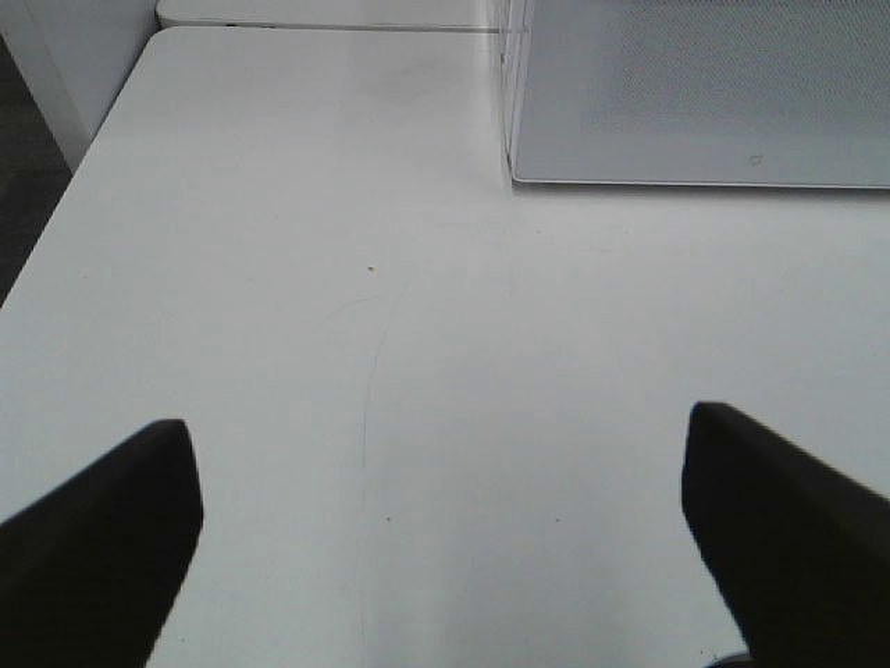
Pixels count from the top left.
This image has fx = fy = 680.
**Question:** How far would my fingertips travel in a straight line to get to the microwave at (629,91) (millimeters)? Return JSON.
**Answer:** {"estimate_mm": 405}

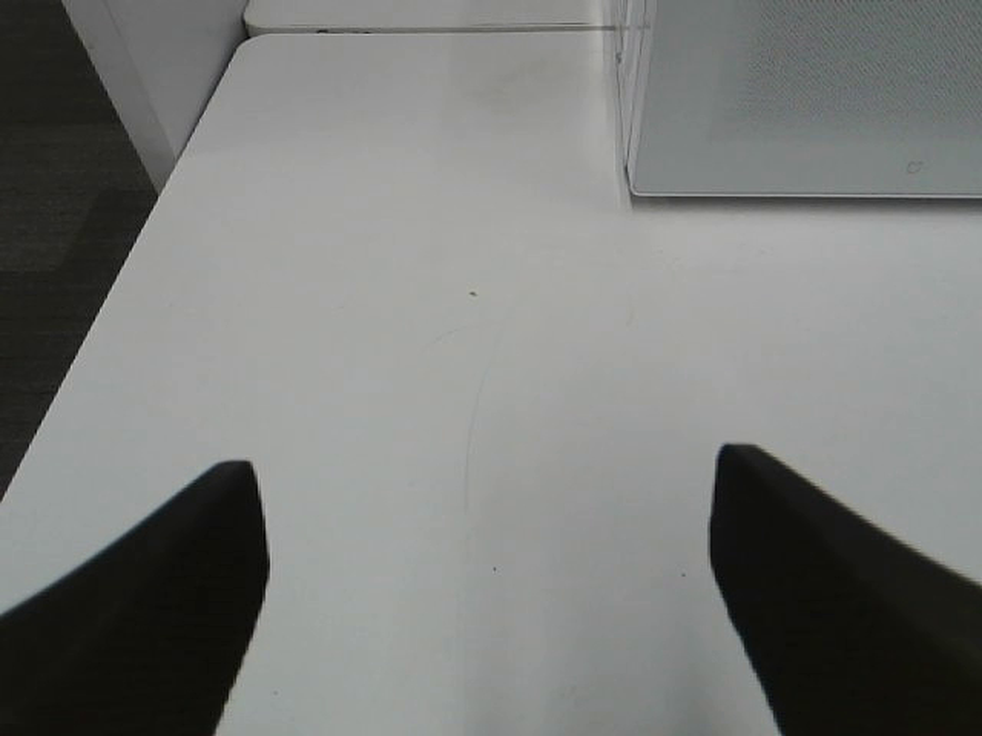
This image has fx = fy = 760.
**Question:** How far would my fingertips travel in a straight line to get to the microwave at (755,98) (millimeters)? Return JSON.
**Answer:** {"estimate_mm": 412}

